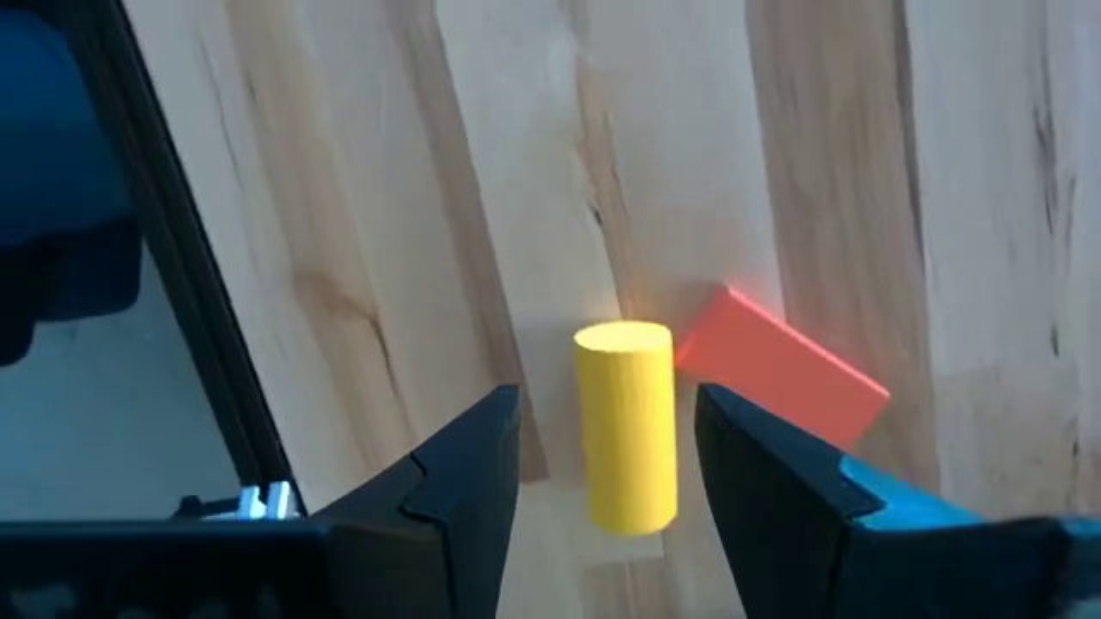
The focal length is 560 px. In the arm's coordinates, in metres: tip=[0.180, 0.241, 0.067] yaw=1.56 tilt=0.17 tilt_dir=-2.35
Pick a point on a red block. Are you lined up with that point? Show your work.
Red block: pixel (744, 351)
Where the gripper would land: (622, 324)
Offset right in the image ≈ 0.038 m
Offset up in the image ≈ -0.011 m
Image right, in the arm's axes = (cos(yaw), sin(yaw)) = (cos(1.56), sin(1.56)) = (0.011, 1.000)
Image up, in the arm's axes = (-sin(yaw), cos(yaw)) = (-1.000, 0.011)
Move = offset right × image right + offset up × image up = 0.038 × (0.011, 1.000) + (-0.011) × (-1.000, 0.011) = (0.011, 0.038) m
Target = tip + move = (0.180, 0.241) + (0.011, 0.038) = (0.191, 0.279) m
Length of the move = √(0.011² + 0.038²) = 0.040 m
Lined up (within 0.02 m)? 0.040 ≥ 0.02, so no
